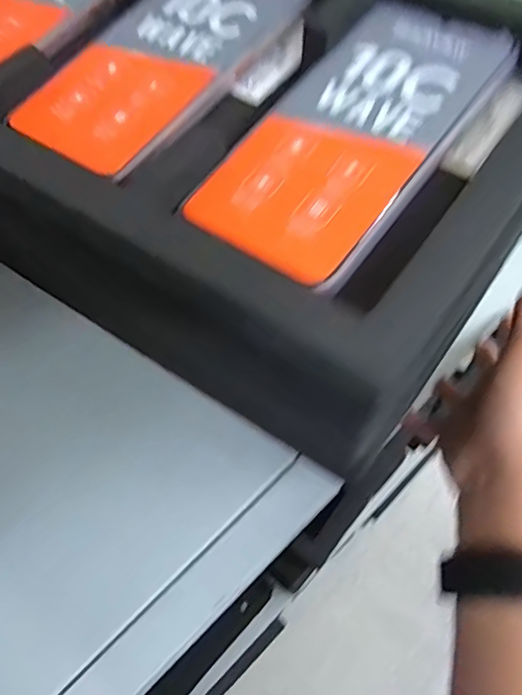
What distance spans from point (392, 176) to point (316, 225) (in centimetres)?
4.0

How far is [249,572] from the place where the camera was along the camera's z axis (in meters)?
0.325

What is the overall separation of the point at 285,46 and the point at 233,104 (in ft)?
0.164

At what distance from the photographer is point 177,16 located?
0.304m

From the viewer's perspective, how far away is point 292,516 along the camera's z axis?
340 millimetres

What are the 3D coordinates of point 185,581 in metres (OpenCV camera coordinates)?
(-0.047, 0.146, 0.327)

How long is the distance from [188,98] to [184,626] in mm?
291

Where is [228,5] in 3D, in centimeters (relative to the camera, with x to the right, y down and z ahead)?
(-1.8, -18.3, 30.4)

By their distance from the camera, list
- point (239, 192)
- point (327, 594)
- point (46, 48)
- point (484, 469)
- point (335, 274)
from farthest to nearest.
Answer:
point (327, 594) → point (46, 48) → point (484, 469) → point (239, 192) → point (335, 274)

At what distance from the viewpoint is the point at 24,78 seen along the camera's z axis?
273 mm

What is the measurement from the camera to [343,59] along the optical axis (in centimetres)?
27.3

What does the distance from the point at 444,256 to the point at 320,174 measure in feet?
0.263

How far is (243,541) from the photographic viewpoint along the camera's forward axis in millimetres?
336

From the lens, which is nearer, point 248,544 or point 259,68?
point 259,68

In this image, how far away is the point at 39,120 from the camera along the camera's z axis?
0.270 metres

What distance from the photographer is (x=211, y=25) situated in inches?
11.77

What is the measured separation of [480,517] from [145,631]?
20.4 centimetres

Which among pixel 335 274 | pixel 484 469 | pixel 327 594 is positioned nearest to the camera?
pixel 335 274

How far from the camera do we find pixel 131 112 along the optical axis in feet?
0.878

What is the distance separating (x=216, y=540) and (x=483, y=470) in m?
0.167

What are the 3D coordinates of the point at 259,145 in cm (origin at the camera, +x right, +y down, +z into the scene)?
(-0.1, -9.0, 24.9)

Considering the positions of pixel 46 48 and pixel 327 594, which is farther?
pixel 327 594

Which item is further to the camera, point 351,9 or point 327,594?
point 327,594
